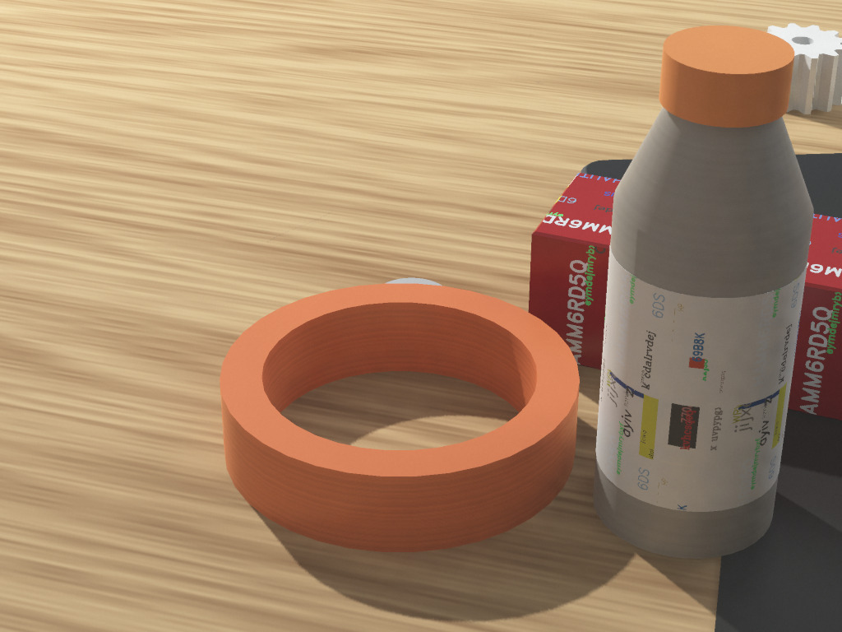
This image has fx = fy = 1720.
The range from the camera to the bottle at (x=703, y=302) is 40.3 centimetres.
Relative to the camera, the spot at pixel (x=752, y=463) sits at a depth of 43.1 centimetres.
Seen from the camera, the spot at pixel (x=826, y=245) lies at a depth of 49.8 centimetres.
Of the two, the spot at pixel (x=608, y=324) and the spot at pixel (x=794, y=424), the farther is the spot at pixel (x=794, y=424).
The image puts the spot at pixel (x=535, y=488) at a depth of 45.4 centimetres.
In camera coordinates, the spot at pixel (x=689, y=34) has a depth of 40.4 centimetres.
